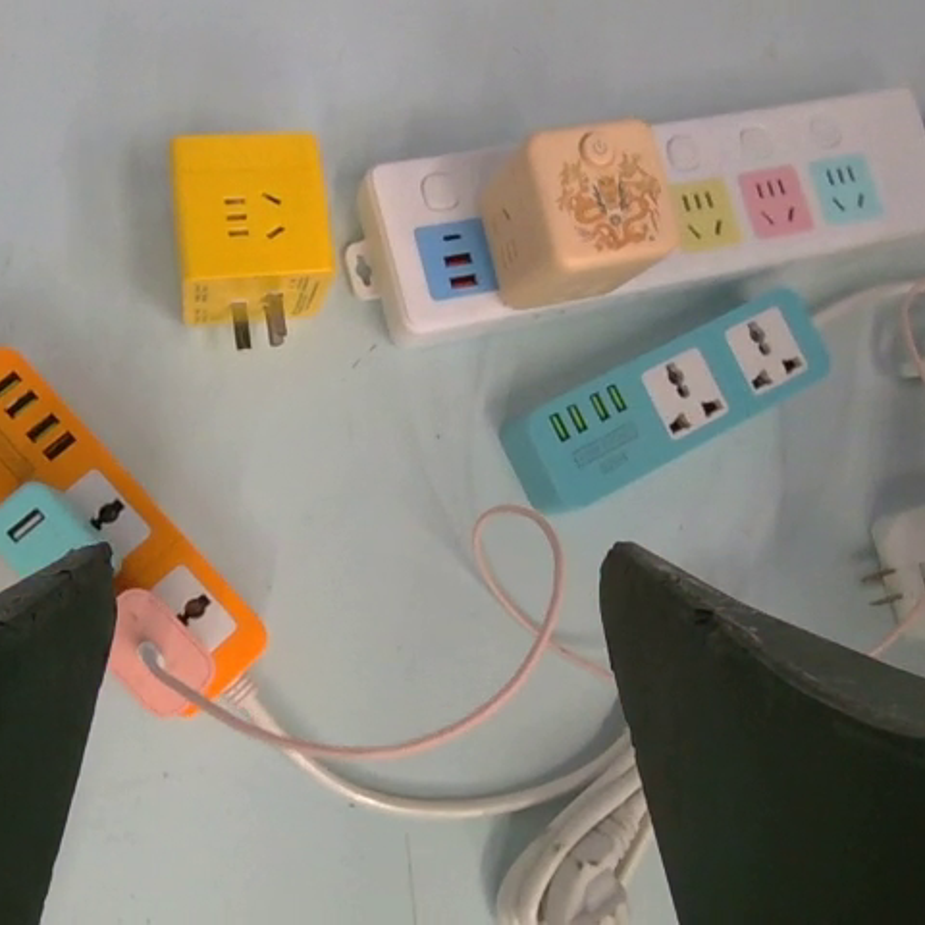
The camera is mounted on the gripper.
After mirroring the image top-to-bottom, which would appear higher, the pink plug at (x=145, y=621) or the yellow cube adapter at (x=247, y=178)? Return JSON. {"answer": "the pink plug"}
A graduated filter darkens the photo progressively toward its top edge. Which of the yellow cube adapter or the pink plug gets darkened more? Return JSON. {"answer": "the yellow cube adapter"}
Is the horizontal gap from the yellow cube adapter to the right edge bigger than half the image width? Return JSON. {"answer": "yes"}
